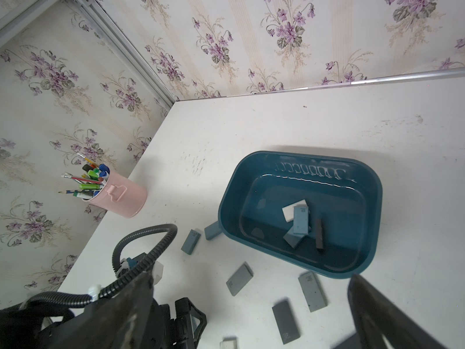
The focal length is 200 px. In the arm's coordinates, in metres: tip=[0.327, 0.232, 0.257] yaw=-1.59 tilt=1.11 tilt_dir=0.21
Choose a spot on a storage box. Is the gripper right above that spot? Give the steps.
Storage box: pixel (227, 194)
Going straight down, the gripper lands at: (315, 306)
Error right in the picture ≈ -0.124 m
Error up in the picture ≈ 0.167 m
Picture right, in the arm's axes = (cos(yaw), sin(yaw)) = (cos(-1.59), sin(-1.59)) = (-0.019, -1.000)
Picture up, in the arm's axes = (-sin(yaw), cos(yaw)) = (1.000, -0.019)
Move = error right * picture right + error up * picture up = -0.124 * (-0.019, -1.000) + 0.167 * (1.000, -0.019) = (0.169, 0.121) m
New position = tip + move = (0.327, 0.232) + (0.169, 0.121) = (0.496, 0.353) m
Distance to move = sqrt(0.169^2 + 0.121^2) = 0.208 m
Lined up (within 0.02 m)? 0.208 >= 0.02, so no
